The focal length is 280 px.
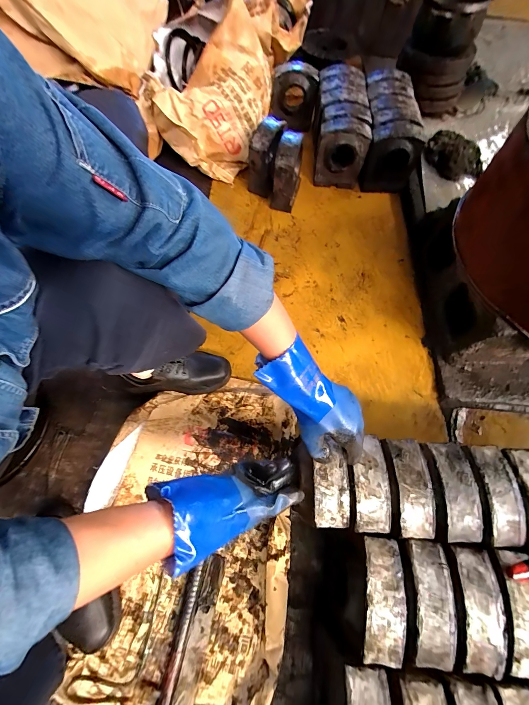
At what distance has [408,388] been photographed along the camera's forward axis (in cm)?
70.0

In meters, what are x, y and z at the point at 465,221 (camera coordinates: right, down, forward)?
(0.435, -0.283, 0.606)

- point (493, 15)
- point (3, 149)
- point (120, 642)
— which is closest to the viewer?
point (3, 149)

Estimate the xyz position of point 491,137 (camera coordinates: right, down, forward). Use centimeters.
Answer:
(81.6, -77.4, 100.6)

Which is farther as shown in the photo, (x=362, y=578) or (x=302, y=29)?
(x=302, y=29)

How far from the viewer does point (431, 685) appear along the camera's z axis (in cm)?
38.8

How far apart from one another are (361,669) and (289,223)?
1.010m

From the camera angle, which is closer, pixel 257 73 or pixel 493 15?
pixel 257 73

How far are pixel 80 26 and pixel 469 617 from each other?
5.142ft

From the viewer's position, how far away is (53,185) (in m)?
0.187

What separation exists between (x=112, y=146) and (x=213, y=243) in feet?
0.338

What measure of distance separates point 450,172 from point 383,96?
1.067ft

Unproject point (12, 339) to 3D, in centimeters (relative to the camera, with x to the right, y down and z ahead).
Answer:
(-23.3, -1.2, 25.8)

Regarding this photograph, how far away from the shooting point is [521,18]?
1.280 meters

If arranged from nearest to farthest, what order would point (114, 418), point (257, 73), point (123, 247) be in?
1. point (123, 247)
2. point (114, 418)
3. point (257, 73)

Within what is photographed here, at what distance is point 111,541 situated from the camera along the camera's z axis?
0.958ft

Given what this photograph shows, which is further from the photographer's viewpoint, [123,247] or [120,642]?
[120,642]

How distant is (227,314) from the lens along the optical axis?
1.011ft

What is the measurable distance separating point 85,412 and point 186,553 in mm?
480

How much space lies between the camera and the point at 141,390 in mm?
662

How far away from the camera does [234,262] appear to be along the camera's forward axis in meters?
0.289

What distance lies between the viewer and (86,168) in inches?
7.54

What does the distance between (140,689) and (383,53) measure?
2292 millimetres
